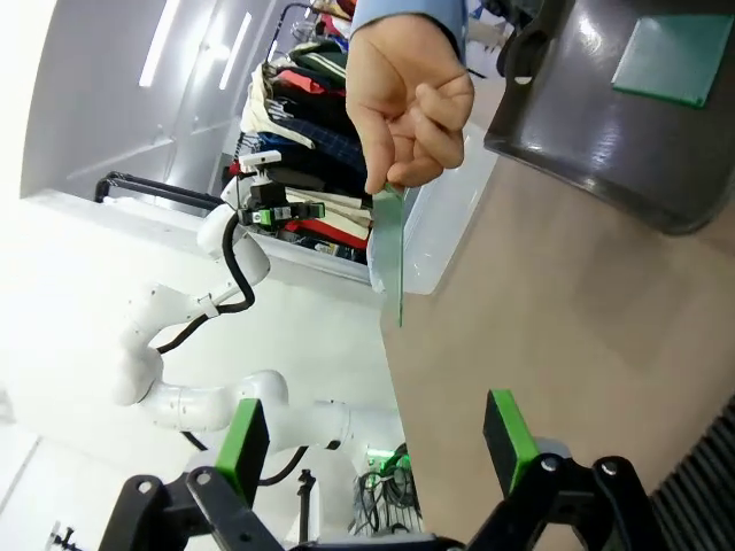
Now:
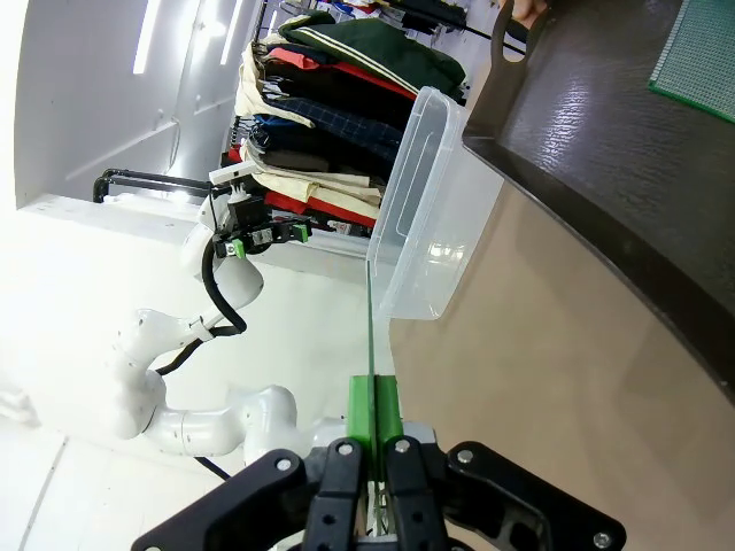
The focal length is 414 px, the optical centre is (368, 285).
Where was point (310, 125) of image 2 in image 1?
[311, 146]
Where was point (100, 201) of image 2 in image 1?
[100, 201]
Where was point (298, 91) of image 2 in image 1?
[302, 113]
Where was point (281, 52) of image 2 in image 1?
[290, 74]
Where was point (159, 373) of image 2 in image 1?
[158, 351]
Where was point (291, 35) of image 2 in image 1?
[300, 59]
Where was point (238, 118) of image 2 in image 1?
[242, 135]
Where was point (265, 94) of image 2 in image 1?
[271, 114]
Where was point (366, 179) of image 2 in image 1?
[358, 201]
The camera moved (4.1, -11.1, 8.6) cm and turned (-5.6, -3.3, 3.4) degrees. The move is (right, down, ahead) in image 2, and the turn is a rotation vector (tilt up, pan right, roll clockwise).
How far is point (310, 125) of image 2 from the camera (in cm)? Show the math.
Match in image 1: (311, 146)
Lens distortion: too large to triangulate
Depth by eye: about 159.6 cm
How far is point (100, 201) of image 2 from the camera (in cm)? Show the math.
Match in image 1: (100, 201)
Lens distortion: too large to triangulate
Depth by eye: about 185.7 cm
